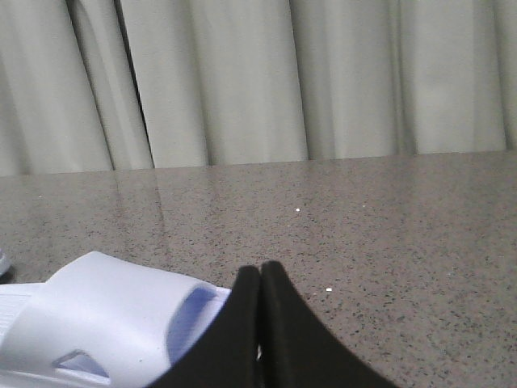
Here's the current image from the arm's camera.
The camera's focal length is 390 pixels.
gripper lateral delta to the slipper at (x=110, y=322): 7.8 centimetres left
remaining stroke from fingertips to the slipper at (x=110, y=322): 7.2 centimetres
